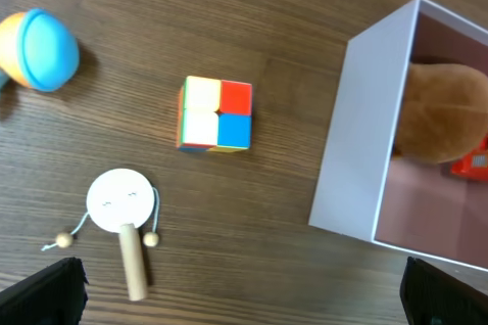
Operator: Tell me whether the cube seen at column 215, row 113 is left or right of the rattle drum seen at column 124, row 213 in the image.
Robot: Right.
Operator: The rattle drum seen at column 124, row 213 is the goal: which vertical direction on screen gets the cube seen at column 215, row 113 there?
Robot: Down.
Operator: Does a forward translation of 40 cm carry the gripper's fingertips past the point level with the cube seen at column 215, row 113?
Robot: Yes.
